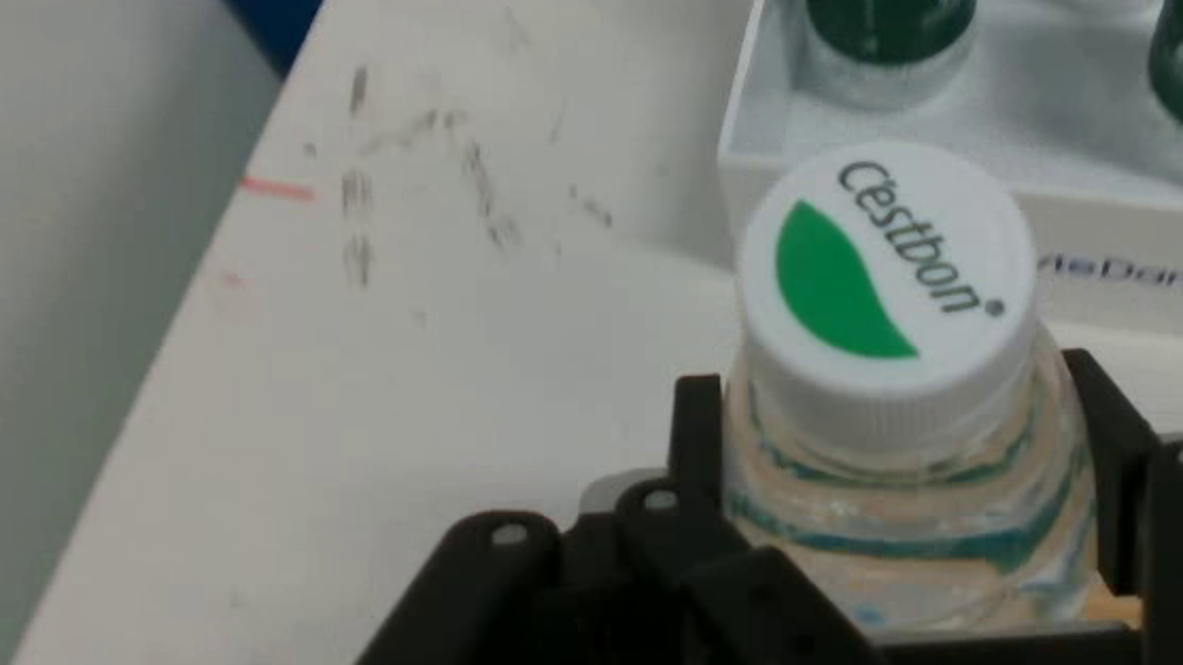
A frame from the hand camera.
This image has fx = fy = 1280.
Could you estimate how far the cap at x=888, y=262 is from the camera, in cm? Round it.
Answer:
It's roughly 14 cm from the lens.
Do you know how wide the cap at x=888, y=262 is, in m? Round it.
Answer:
My estimate is 0.03 m.
